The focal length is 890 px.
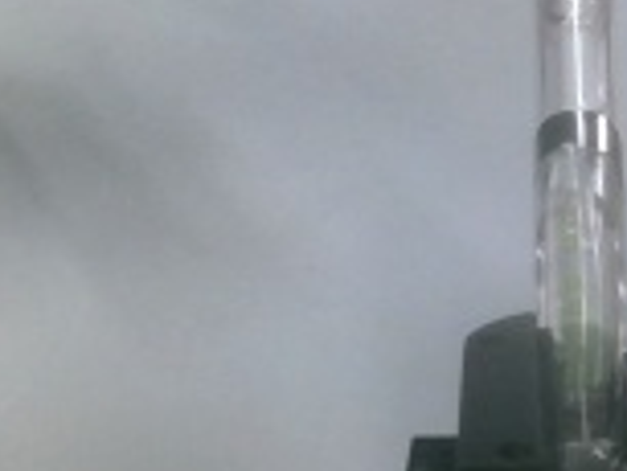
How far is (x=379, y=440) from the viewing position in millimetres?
191

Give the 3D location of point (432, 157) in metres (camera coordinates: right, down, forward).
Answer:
(0.035, -0.022, 0.258)

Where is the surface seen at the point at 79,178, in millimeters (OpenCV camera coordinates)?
(-67, -16, 288)

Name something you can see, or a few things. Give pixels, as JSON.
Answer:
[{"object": "clear pen", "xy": [579, 231]}]

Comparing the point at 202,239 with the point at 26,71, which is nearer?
the point at 202,239

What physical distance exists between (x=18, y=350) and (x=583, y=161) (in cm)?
17.9

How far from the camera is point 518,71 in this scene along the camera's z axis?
0.281 metres

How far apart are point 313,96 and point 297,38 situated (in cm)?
3.6

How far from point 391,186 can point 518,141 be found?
3.9 centimetres

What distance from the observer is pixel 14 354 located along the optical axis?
9.38 inches

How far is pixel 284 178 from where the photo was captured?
0.267 meters

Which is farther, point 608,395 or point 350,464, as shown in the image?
point 350,464

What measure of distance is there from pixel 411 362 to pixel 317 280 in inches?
1.53

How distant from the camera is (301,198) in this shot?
0.846 feet

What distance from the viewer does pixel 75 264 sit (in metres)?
0.259

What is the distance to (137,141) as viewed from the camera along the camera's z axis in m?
0.296

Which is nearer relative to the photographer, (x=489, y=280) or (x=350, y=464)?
(x=350, y=464)

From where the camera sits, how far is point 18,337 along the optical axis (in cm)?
24.2
